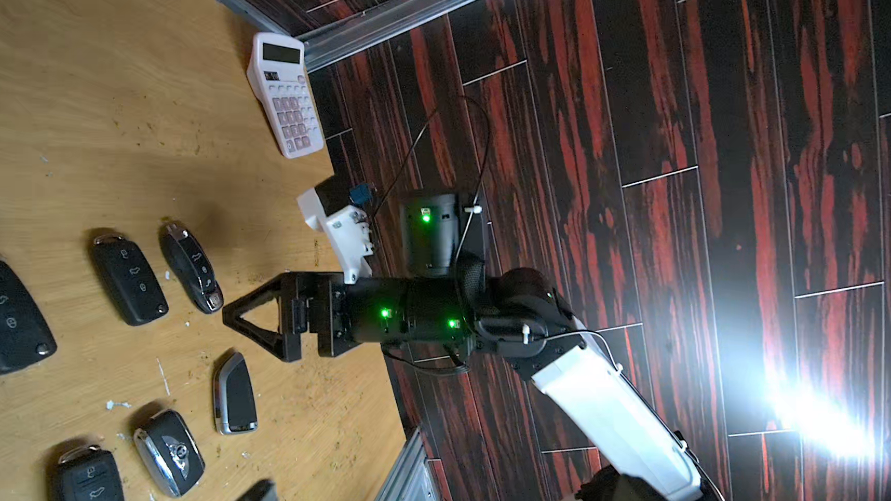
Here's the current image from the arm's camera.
which way should the gripper go, right or left, to give the car key near (131, 283) more room?
right

Which way do you shift the gripper sideways to narrow the gap between it and the black key near (189, 263)?
left

